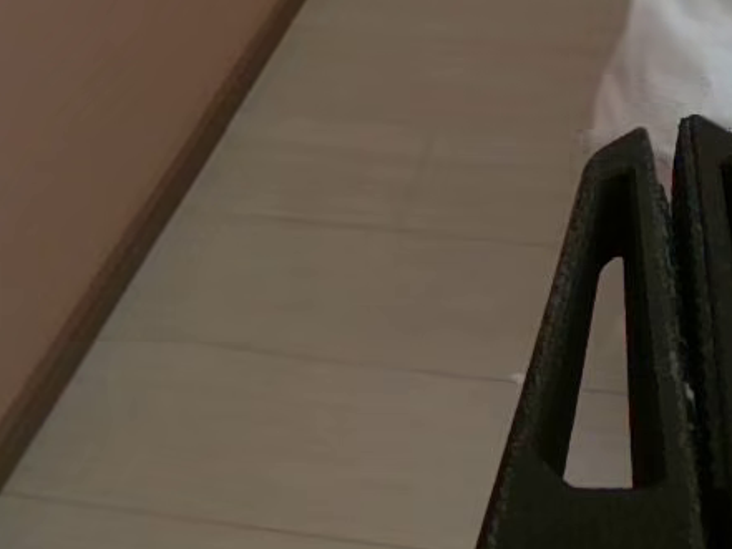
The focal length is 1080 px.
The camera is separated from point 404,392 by 107 cm.
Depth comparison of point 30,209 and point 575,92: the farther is point 575,92.
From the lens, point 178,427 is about 108 cm away.
